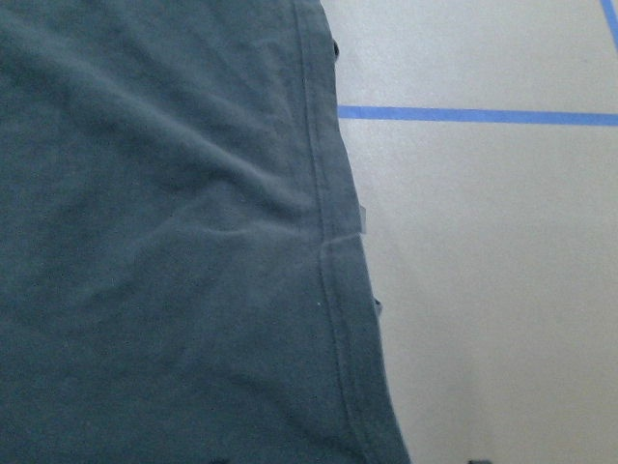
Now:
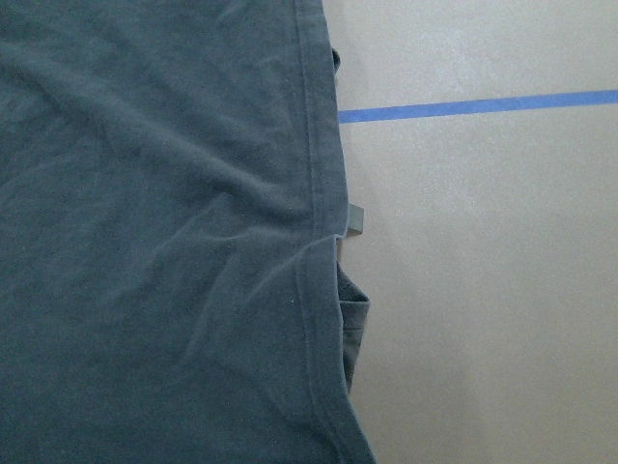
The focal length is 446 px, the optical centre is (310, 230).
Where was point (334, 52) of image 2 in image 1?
[334, 43]
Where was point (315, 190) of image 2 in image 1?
[321, 186]
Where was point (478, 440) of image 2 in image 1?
[487, 440]
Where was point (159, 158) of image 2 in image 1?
[140, 136]
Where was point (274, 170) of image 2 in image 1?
[276, 161]
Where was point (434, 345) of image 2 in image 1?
[442, 348]
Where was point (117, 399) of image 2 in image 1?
[96, 419]
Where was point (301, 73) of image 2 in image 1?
[302, 61]
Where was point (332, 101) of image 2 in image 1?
[332, 93]
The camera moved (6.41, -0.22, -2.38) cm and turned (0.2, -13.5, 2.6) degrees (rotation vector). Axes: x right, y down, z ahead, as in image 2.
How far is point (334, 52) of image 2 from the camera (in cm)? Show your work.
In image 1: (334, 43)
Lens distortion: small
With the camera's turn undone = (334, 43) rotated by (-0.2, 13.5, -2.6) degrees = (434, 34)
Parallax in x = 434 − 334 = 100 px
Pixels from centre = 434 − 310 = 124 px
Depth = (focal length × move right − pixels from centre × move ahead) ÷ parallax = (446 × 6.41 − 124 × (-2.38)) ÷ 100 = (2858.86 − (-295.12)) ÷ 100 = 3153.98 ÷ 100 = 31.5 cm
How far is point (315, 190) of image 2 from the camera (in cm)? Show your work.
In image 1: (321, 186)
Lens distortion: small
With the camera's turn undone = (321, 186) rotated by (-0.2, 13.5, -2.6) degrees = (427, 183)
Parallax in x = 427 − 315 = 112 px
Pixels from centre = 427 − 310 = 117 px
Depth = (focal length × move right − pixels from centre × move ahead) ÷ parallax = (446 × 6.41 − 117 × (-2.38)) ÷ 112 = (2858.86 − (-278.46)) ÷ 112 = 3137.32 ÷ 112 = 28.0 cm
